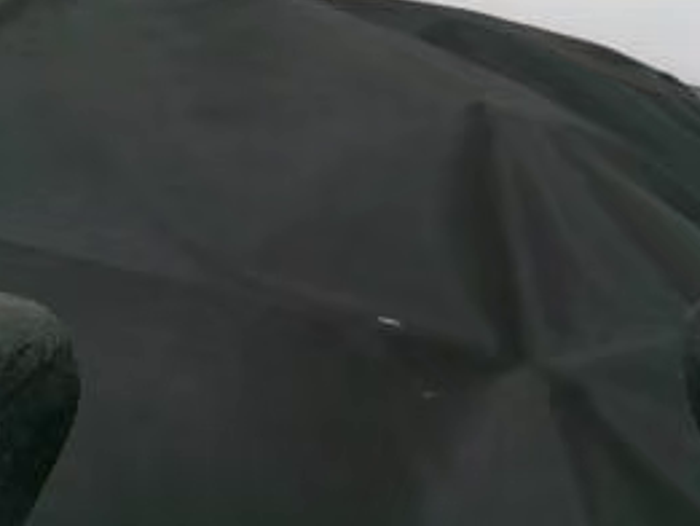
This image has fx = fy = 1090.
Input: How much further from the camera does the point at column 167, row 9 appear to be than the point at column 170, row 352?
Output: 184mm
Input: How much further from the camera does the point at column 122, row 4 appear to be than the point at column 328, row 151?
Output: 88mm
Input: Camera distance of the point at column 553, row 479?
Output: 242mm
